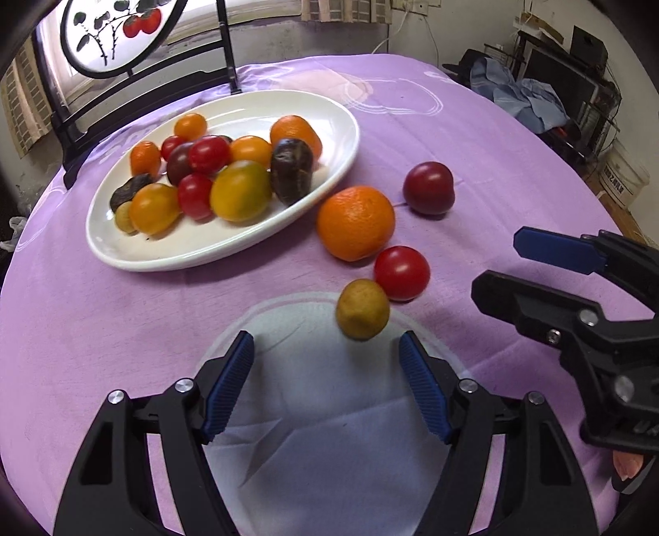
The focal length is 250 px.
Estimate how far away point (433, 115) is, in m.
0.259
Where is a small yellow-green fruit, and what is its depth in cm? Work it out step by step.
Pixel: (363, 309)
Opposite edges: (356, 340), (369, 279)
Size in the image = √((369 − 356)² + (340 − 279)²) = 62 px
Real size ≈ 3.1 cm
Distance from the camera = focal length × real size / size in the image = 250 × 3.1 / 62 = 12.5 cm
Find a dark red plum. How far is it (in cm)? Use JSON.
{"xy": [428, 188], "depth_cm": 15.2}
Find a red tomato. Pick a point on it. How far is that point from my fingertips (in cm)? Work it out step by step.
Where the fingertips would meet: at (325, 337), depth ≈ 13.1 cm
Red tomato: at (402, 272), depth ≈ 12.2 cm
Ahead = object depth − fingertip depth = 12.2 − 13.1 = -0.9 cm
Right of the fingertips ≈ 3.8 cm
Down from the fingertips ≈ -3.4 cm
Total distance = √(ahead² + right² + down²) = √((-0.9)² + 3.8² + (-3.4)²) = 5.2 cm
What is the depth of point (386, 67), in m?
0.362
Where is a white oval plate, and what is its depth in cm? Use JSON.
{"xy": [330, 120], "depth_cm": 21.1}
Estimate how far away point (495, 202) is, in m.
0.181
